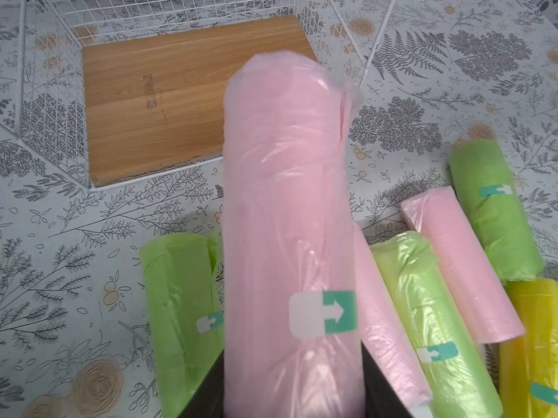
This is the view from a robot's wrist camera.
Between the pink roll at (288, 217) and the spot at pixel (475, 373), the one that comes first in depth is the pink roll at (288, 217).
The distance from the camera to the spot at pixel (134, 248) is 241 millimetres.
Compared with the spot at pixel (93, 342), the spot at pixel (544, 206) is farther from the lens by 59 millimetres.
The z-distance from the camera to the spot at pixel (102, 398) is 199 millimetres.
